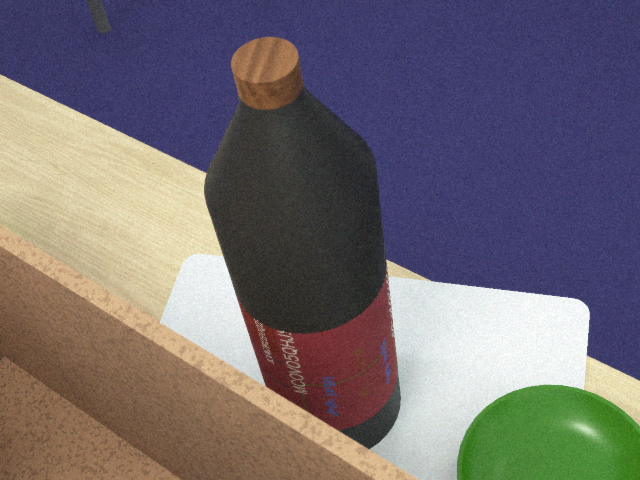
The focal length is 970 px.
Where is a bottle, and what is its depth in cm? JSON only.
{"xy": [306, 246], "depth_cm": 46.1}
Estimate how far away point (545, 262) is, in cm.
151.6
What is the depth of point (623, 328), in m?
1.427
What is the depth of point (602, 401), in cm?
62.0
